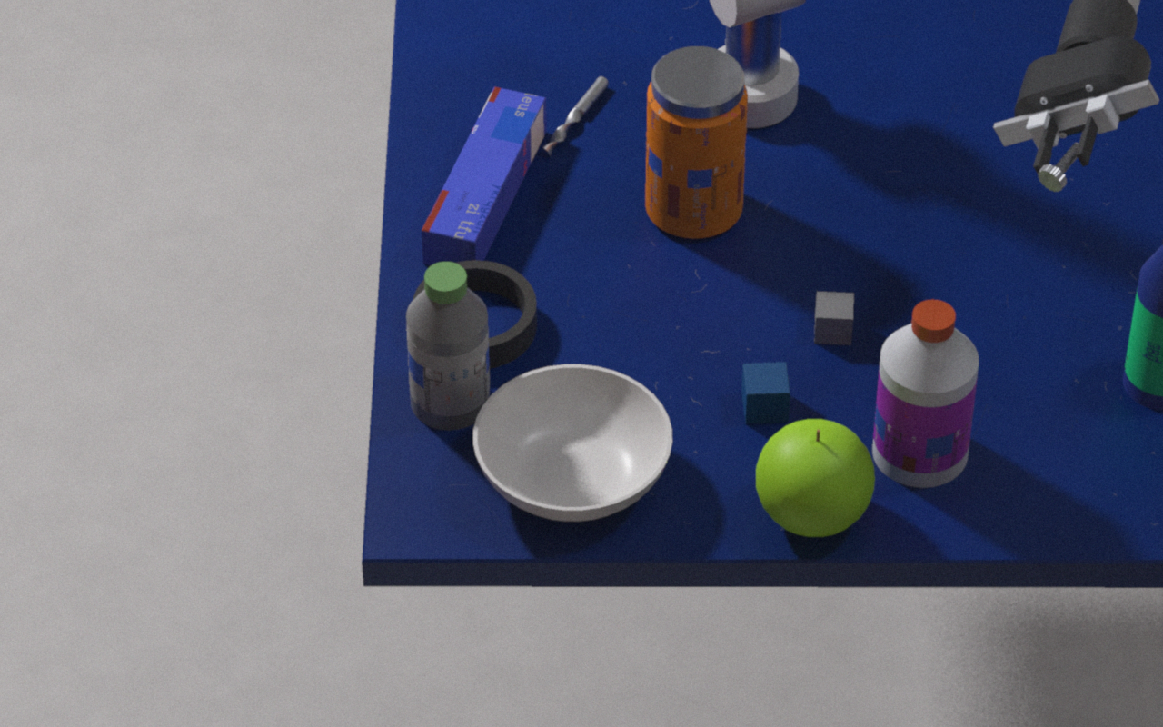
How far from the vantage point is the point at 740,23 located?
8.946 ft

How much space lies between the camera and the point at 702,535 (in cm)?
250.0

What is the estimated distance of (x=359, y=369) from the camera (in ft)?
12.724

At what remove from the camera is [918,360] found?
96.86 inches

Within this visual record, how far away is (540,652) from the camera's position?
3.598m

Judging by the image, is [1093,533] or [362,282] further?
[362,282]

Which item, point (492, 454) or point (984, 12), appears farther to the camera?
point (984, 12)

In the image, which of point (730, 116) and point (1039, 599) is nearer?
point (730, 116)

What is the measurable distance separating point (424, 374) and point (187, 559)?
120.4 cm

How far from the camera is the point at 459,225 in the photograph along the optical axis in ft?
8.757

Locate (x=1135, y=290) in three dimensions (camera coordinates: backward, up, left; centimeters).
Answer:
(-267.3, 5.6, -42.2)

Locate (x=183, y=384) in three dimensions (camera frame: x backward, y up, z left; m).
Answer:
(-3.862, -0.023, 0.438)

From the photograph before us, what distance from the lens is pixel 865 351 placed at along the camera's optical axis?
2.628 metres

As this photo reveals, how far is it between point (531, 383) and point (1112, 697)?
3.934 feet

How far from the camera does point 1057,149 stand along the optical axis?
2.783 m

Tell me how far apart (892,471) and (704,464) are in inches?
5.36

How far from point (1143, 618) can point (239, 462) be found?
97.5 cm
